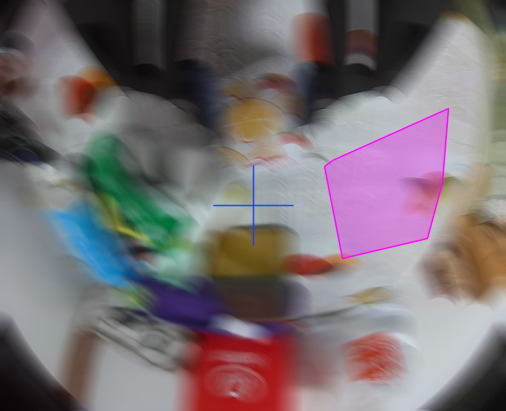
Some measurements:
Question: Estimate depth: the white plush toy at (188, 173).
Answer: 14.0 cm

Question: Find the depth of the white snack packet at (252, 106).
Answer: 10.4 cm

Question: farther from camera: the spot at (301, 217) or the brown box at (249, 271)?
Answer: The spot at (301, 217)

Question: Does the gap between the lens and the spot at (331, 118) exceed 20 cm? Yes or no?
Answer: No

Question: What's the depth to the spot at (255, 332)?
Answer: 30.8 cm

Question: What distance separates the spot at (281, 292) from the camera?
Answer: 16.1 cm

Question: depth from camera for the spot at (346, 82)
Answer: 6.1 cm

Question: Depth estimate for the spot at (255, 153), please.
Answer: 11.5 cm

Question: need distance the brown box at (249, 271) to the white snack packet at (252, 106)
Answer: 12.6 cm

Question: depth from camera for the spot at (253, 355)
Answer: 31.9 cm

